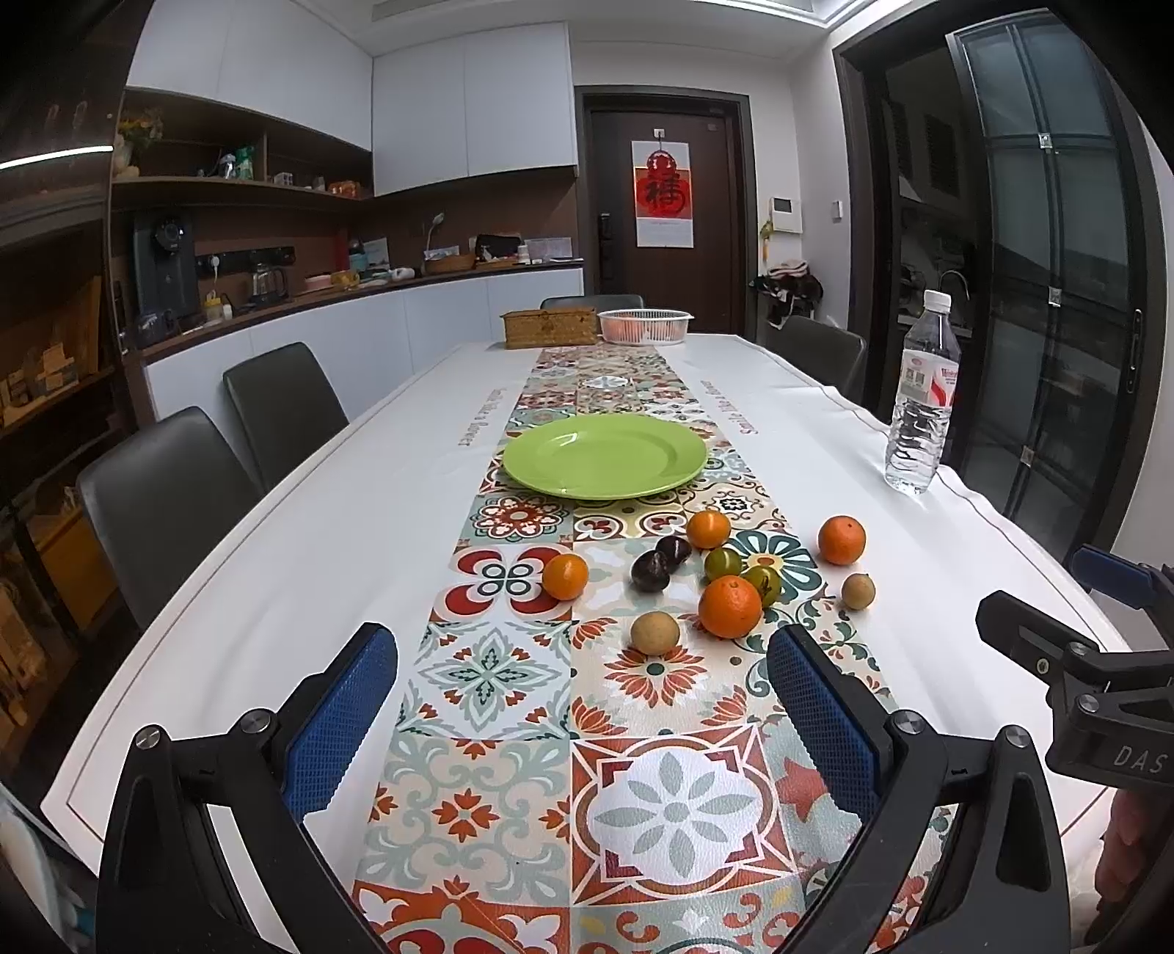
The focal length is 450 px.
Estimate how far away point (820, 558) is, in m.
0.32
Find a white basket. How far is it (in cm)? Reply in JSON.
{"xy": [629, 326], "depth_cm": 112.6}
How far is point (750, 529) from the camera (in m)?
0.37
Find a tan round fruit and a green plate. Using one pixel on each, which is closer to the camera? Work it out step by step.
Tan round fruit: at (654, 630), depth ≈ 24.9 cm
Green plate: at (588, 455), depth ≈ 50.6 cm
Compare the depths: 24.9 < 50.6
Closer: tan round fruit
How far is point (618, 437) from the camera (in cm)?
54.2
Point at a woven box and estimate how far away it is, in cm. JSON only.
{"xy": [556, 326], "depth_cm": 115.3}
